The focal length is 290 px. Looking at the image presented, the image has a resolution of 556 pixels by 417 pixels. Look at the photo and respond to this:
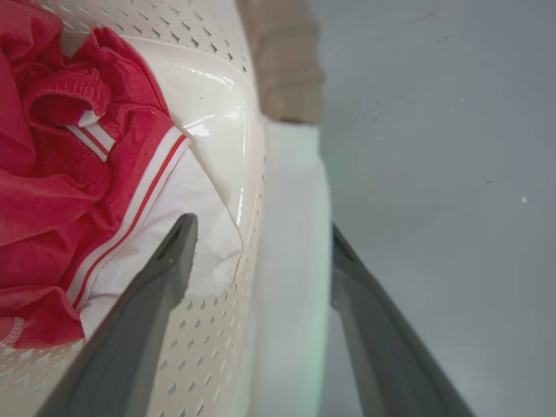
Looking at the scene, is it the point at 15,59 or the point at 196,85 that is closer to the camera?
the point at 15,59

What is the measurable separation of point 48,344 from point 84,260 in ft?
0.201

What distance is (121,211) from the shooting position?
209mm

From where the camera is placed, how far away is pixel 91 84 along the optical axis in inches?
7.17

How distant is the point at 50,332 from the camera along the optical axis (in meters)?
0.182

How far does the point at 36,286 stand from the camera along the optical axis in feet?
0.593

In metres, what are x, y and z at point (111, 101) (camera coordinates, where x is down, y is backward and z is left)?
(-0.080, -0.198, 0.124)

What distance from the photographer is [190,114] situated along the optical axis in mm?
222

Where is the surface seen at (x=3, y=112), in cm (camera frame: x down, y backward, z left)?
(-5.7, -14.8, 16.2)

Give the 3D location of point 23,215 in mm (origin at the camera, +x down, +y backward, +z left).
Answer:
(4, -165, 164)

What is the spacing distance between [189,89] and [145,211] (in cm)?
10.2

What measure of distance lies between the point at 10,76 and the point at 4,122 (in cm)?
2.8

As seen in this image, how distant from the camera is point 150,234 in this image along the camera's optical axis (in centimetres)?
21.4

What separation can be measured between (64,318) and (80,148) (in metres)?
0.126

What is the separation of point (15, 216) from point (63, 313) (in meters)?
0.078

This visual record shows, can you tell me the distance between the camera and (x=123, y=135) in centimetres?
20.4

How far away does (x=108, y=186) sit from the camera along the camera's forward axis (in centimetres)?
20.6

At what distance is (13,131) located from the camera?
0.154 metres

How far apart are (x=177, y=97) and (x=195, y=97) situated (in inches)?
0.57
